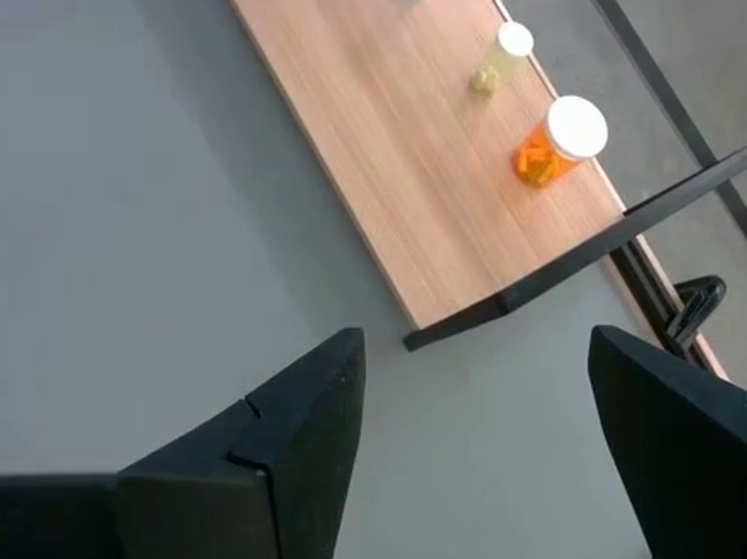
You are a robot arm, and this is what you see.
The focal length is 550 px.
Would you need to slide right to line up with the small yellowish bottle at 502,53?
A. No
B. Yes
B
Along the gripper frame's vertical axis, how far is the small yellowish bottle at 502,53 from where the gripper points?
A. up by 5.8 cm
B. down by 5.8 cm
A
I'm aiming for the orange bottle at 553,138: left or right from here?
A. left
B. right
B
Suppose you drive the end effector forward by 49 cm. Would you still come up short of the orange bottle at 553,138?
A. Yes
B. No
B
